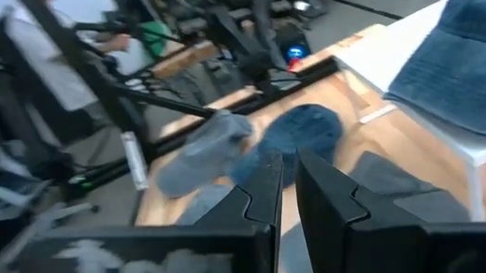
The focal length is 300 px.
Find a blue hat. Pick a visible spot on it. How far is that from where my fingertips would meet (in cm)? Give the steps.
Where the fingertips would meet: pixel (294, 163), depth ≈ 10.9 cm
Blue hat: pixel (307, 127), depth ≈ 57.8 cm
Forward = object depth - fingertip depth = 57.8 - 10.9 = 46.9 cm
Right of the fingertips ≈ 6.9 cm
Down from the fingertips ≈ 1.2 cm
Distance = √(forward² + right² + down²) = √(46.9² + 6.9² + 1.2²) = 47.4 cm
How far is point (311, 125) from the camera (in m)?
0.570
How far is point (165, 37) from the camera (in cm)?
219.1
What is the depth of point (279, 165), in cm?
8.9
